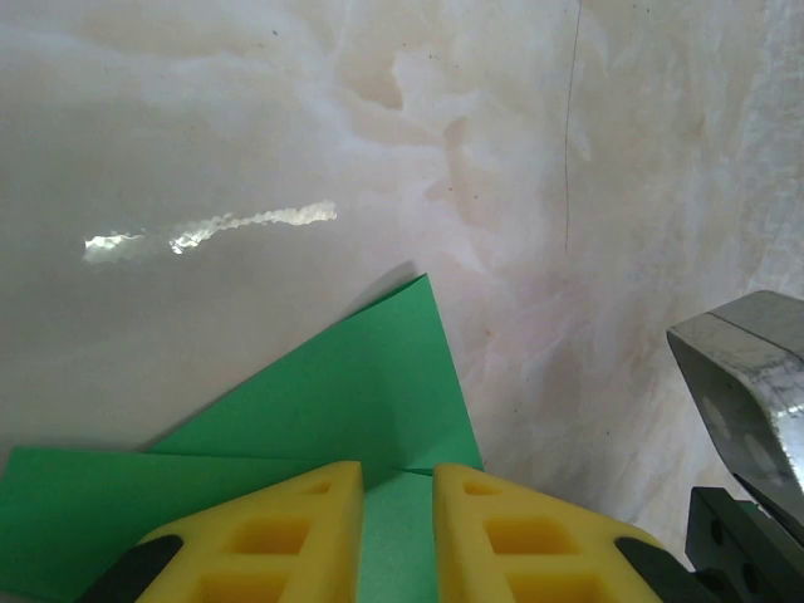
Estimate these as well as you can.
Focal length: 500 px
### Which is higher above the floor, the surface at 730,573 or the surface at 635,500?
The surface at 730,573

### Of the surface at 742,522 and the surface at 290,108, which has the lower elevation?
The surface at 290,108

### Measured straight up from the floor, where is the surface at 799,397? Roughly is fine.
~6 cm

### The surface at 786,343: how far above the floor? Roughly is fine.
~5 cm

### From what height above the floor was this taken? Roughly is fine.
~7 cm

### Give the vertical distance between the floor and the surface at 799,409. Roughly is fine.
~6 cm

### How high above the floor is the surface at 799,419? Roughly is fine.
~6 cm

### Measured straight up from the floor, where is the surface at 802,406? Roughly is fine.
~6 cm

